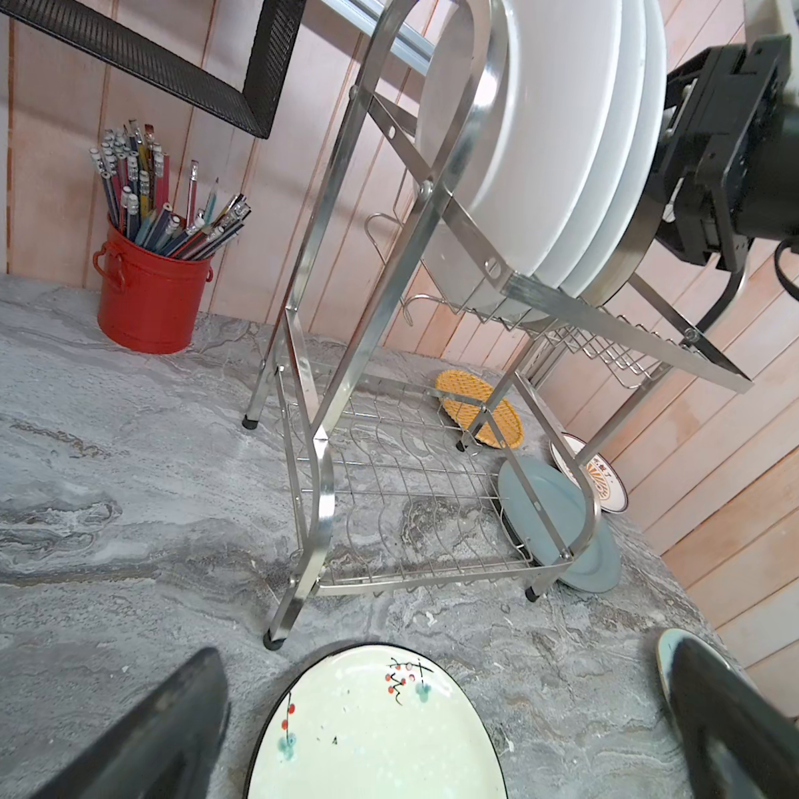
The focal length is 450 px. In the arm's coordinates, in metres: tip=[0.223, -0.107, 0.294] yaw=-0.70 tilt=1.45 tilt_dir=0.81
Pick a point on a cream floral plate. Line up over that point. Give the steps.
Cream floral plate: pixel (373, 734)
Spot straight below the gripper: below the image
Offset right in the image ≈ 0.092 m
Offset up in the image ≈ 0.106 m
Image right, in the arm's axes = (cos(yaw), sin(yaw)) = (cos(-0.70), sin(-0.70)) = (0.765, -0.644)
Image up, in the arm's axes = (-sin(yaw), cos(yaw)) = (0.644, 0.765)
Move = offset right * image right + offset up * image up = 0.092 * (0.765, -0.644) + 0.106 * (0.644, 0.765) = (0.139, 0.022) m
Goal = tip + move = (0.223, -0.107) + (0.139, 0.022) = (0.362, -0.085) m
Distance to move = sqrt(0.139^2 + 0.022^2) = 0.141 m
Lined up already (within 0.02 m)? 0.141 >= 0.02, so no
